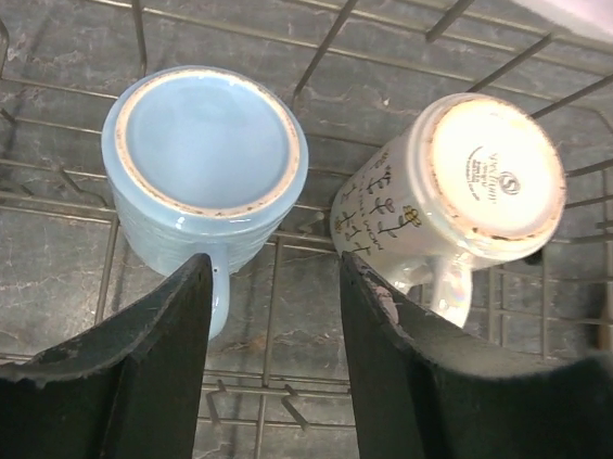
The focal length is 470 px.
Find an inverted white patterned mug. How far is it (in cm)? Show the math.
Position in the image: (464, 188)
Edges: (390, 141), (510, 260)
Apparent size = √((510 − 390)² + (260 − 141)²) = 169 px
Actual size ≈ 8.0 cm
Distance = focal length × actual size / apparent size = 470 × 8.0 / 169 = 22.2 cm
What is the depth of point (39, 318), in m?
0.310
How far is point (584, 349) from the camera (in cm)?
39.7
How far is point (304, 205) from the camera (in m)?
0.358
